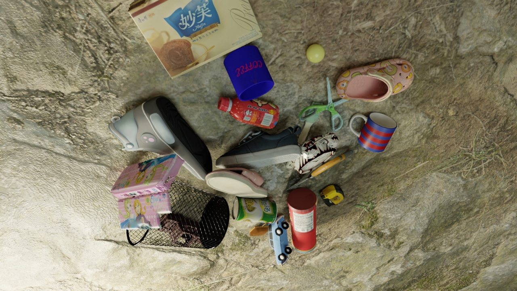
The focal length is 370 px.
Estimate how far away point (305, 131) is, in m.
0.96
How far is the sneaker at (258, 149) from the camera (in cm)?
91.5
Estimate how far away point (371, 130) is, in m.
0.92
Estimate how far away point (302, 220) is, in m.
1.08
